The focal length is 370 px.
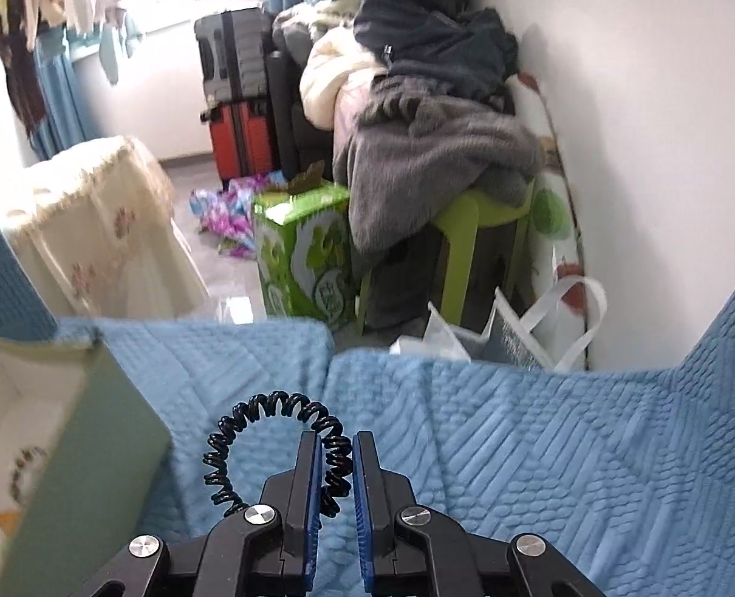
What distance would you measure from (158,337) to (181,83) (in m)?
1.982

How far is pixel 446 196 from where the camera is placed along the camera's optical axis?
50.3 centimetres

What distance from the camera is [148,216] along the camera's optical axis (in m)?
0.614

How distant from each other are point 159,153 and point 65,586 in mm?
2362

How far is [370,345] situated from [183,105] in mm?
1832

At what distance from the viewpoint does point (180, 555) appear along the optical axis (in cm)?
5.8

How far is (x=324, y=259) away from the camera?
0.749 metres

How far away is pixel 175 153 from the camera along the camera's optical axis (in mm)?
1929

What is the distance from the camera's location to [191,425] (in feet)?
0.832

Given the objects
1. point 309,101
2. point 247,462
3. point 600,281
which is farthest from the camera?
point 309,101

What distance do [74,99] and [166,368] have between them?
7.396ft

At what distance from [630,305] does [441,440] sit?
43.7 centimetres

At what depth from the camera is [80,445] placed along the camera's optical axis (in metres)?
0.144

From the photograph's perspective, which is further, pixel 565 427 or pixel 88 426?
pixel 565 427

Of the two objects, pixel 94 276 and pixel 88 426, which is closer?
pixel 88 426

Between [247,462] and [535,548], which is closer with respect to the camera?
[535,548]

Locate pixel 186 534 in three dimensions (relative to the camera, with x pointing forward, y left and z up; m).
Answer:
(0.188, 0.118, -0.153)

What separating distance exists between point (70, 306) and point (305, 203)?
1.469 ft

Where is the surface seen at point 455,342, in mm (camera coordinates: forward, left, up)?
(491, -119, -57)

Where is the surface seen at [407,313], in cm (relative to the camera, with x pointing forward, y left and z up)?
(89.4, -9.5, -3.5)

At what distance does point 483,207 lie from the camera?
0.532 m

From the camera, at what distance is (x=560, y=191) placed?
2.072 feet

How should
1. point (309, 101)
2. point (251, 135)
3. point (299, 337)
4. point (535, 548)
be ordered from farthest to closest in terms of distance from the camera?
point (251, 135) → point (309, 101) → point (299, 337) → point (535, 548)
